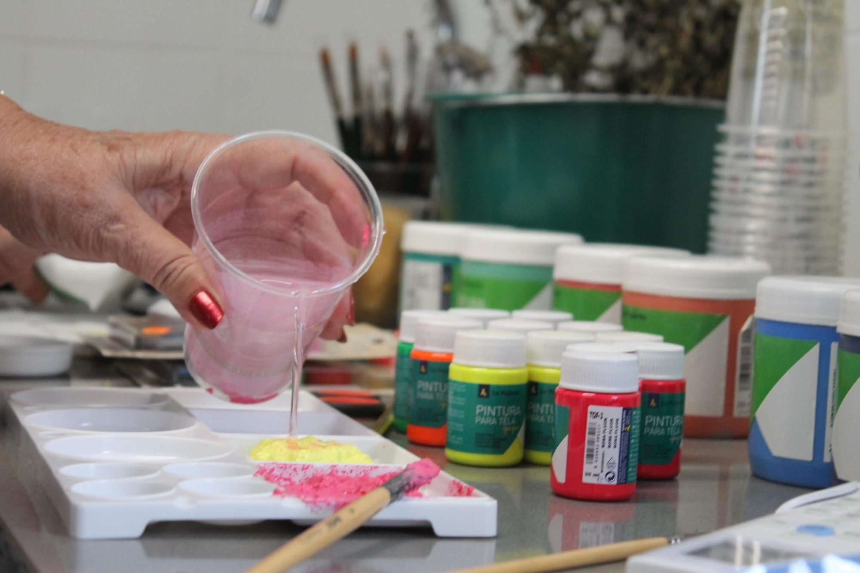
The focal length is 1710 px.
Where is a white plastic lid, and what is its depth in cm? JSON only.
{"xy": [695, 277], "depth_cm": 84.3}
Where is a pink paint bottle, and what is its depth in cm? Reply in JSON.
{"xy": [596, 425], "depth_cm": 72.0}
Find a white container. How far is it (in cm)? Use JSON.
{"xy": [702, 331], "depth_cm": 84.7}
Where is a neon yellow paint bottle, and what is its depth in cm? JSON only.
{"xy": [486, 399], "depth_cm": 77.2}
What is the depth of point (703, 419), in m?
0.860
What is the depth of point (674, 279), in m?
0.848
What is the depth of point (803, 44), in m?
0.956
